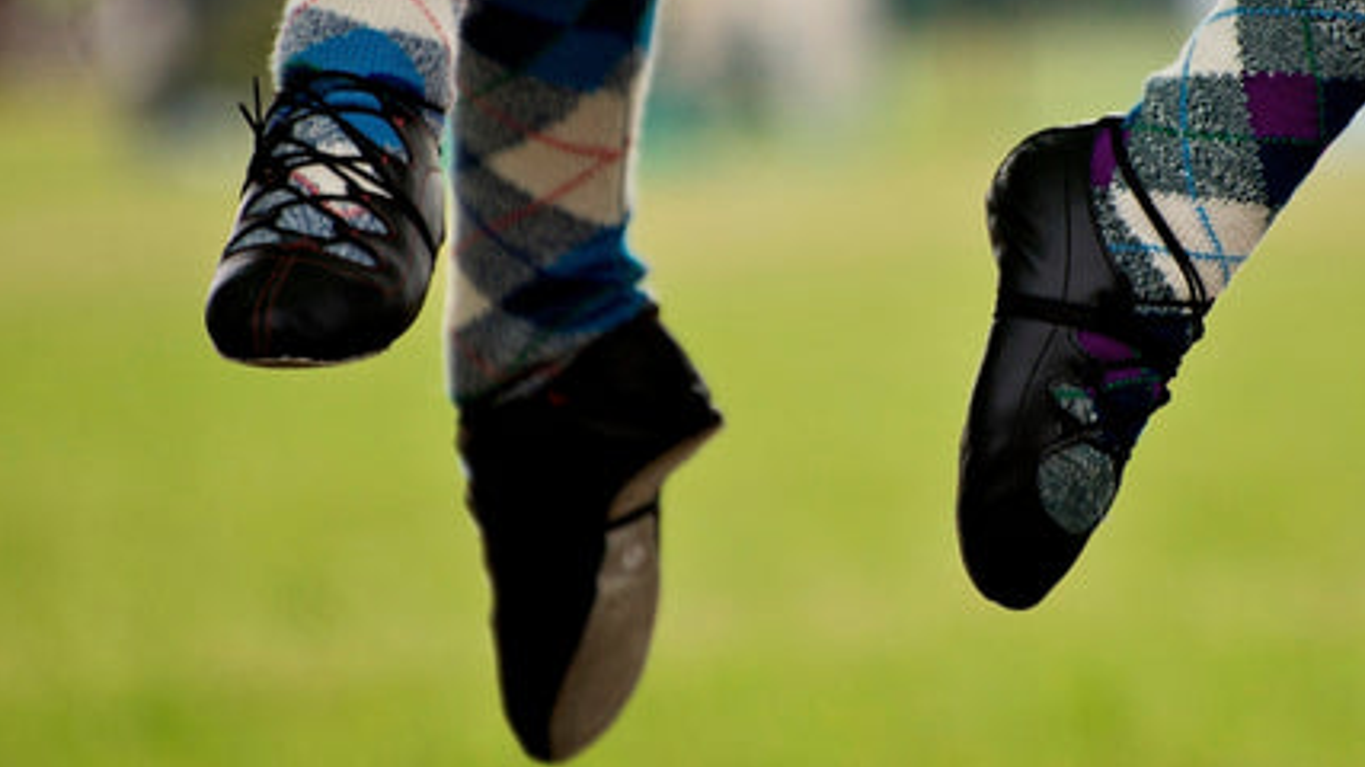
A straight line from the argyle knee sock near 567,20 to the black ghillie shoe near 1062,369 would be 1 ft long.
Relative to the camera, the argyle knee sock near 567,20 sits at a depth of 6 ft.
